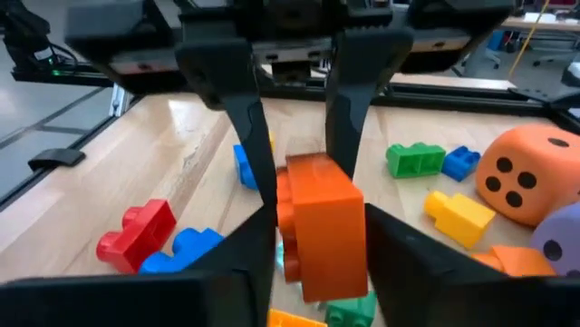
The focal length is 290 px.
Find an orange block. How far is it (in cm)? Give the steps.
Pixel: (321, 204)
Opposite edges: (279, 230), (364, 223)
Size in the image = sqrt((364 - 279)**2 + (230 - 223)**2) = 85 px
True size ~ 2.4 cm
Distance from the camera = focal length * true size / size in the image = 290 * 2.4 / 85 = 8.2 cm
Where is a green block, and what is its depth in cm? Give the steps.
Pixel: (415, 162)
Opposite edges: (388, 161), (443, 158)
Size in the image = sqrt((443 - 388)**2 + (161 - 158)**2) = 55 px
True size ~ 6.7 cm
Distance from the camera = focal length * true size / size in the image = 290 * 6.7 / 55 = 35.3 cm
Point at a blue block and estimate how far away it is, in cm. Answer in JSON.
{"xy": [462, 159], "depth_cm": 36.4}
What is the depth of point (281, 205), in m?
0.090
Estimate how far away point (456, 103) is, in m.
0.514
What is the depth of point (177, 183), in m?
0.342
